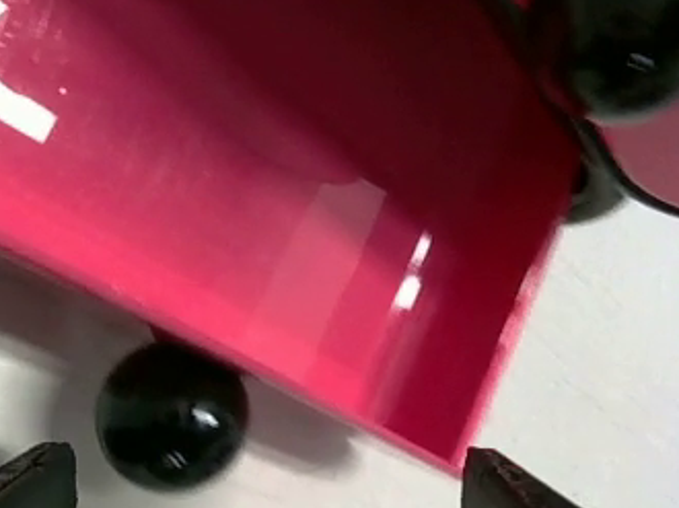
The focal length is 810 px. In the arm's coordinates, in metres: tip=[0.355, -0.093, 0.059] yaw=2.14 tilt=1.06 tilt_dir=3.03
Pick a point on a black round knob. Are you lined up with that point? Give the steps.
Black round knob: pixel (173, 408)
Going straight down, the gripper lands at: (220, 454)
Gap right in the image ≈ -0.009 m
Gap up in the image ≈ 0.010 m
Image right, in the arm's axes = (cos(yaw), sin(yaw)) = (cos(2.14), sin(2.14)) = (-0.539, 0.842)
Image up, in the arm's axes = (-sin(yaw), cos(yaw)) = (-0.842, -0.539)
Move = gap right × image right + gap up × image up = -0.009 × (-0.539, 0.842) + 0.010 × (-0.842, -0.539) = (-0.004, -0.013) m
New position = tip + move = (0.355, -0.093) + (-0.004, -0.013) = (0.351, -0.106) m
Length of the move = √((-0.004)² + (-0.013)²) = 0.014 m
Lined up (within 0.02 m)? 0.014 < 0.02, so yes
